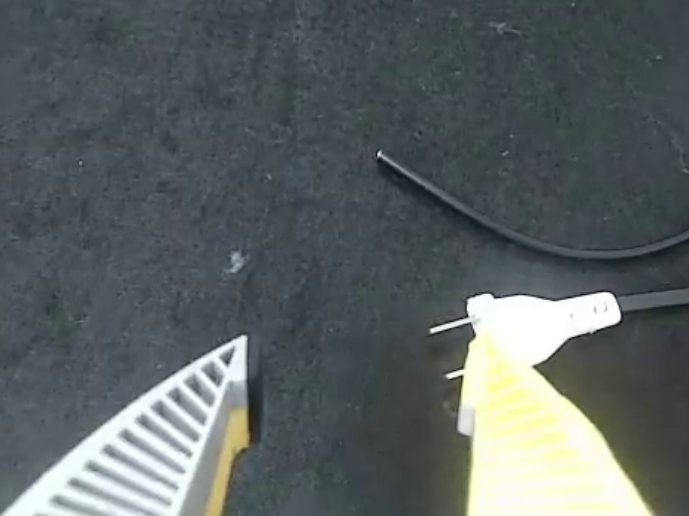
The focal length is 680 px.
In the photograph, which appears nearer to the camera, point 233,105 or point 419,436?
point 419,436

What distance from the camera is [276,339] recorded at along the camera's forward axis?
0.187 metres

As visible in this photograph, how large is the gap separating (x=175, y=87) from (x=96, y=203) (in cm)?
4.4

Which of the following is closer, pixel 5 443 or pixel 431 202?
pixel 5 443

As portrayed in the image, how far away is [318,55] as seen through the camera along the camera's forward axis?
21.1cm

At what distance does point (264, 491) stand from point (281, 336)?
0.041 meters

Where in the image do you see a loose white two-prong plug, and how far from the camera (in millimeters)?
(537, 319), 183 millimeters

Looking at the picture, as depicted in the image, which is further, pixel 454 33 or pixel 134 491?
pixel 454 33

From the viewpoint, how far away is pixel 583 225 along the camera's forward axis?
8.01 inches

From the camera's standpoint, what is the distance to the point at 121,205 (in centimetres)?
19.3

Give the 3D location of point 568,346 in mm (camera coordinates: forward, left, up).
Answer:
(193, -62, -24)

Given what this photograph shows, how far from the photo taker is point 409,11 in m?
0.218

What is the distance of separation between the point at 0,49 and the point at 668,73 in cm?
20.8

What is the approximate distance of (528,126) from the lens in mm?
211

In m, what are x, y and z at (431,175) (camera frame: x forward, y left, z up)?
(0.204, -0.026, 0.025)

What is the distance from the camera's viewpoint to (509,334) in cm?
18.0

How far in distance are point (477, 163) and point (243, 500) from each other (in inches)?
4.59

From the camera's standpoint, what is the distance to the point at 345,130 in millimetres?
205
